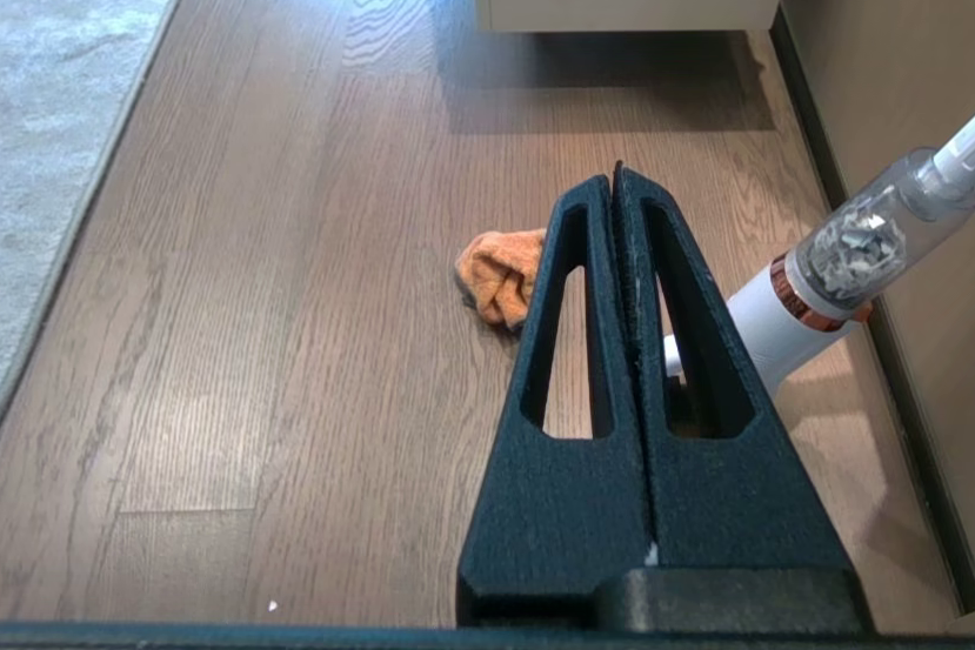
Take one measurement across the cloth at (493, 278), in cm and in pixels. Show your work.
Physical span ≈ 9.9 cm
Edge pixels: (484, 321), (505, 231)
Span in the image = √((505 − 484)² + (321 − 231)²) = 92 px
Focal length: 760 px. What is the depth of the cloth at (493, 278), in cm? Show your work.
Distance = focal length × physical span ÷ span in the image = 760 × 9.9 ÷ 92 = 81.8 cm
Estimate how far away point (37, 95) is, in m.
1.017
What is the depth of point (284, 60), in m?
1.080
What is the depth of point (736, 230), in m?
0.917
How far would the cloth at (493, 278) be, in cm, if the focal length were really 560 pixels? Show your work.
Distance = focal length × physical span ÷ span in the image = 560 × 9.9 ÷ 92 = 60.3 cm
